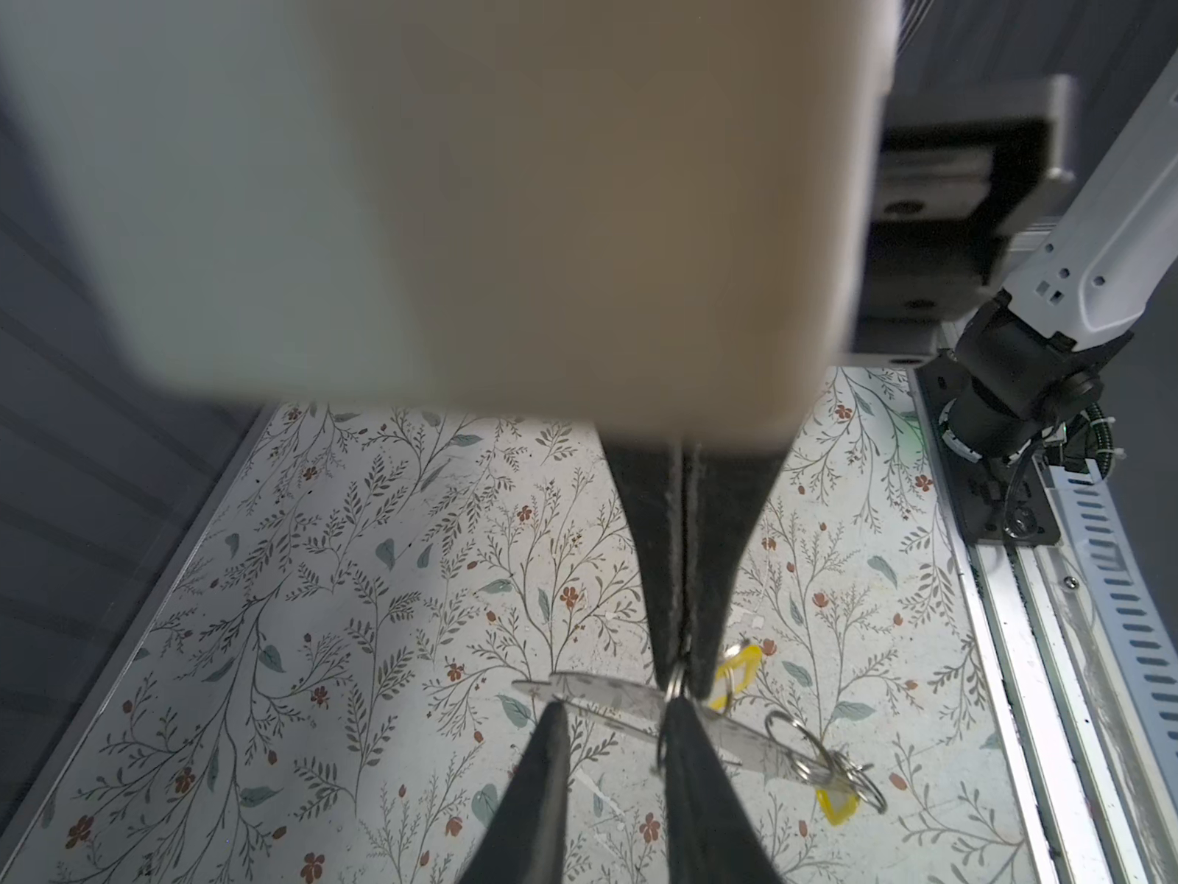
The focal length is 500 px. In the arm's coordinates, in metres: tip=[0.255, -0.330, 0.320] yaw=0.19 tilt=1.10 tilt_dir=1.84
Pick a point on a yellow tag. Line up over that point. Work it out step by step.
Yellow tag: pixel (738, 670)
Where the gripper would land: (679, 802)
Gap right in the image ≈ 0.052 m
Gap up in the image ≈ 0.076 m
Image right, in the arm's axes = (cos(yaw), sin(yaw)) = (cos(0.19), sin(0.19)) = (0.982, 0.189)
Image up, in the arm's axes = (-sin(yaw), cos(yaw)) = (-0.189, 0.982)
Move = gap right × image right + gap up × image up = 0.052 × (0.982, 0.189) + 0.076 × (-0.189, 0.982) = (0.037, 0.084) m
Target = tip + move = (0.255, -0.330) + (0.037, 0.084) = (0.292, -0.246) m
Distance to move = √(0.037² + 0.084²) = 0.092 m
Already lined up (within 0.02 m)? 0.092 ≥ 0.02, so no
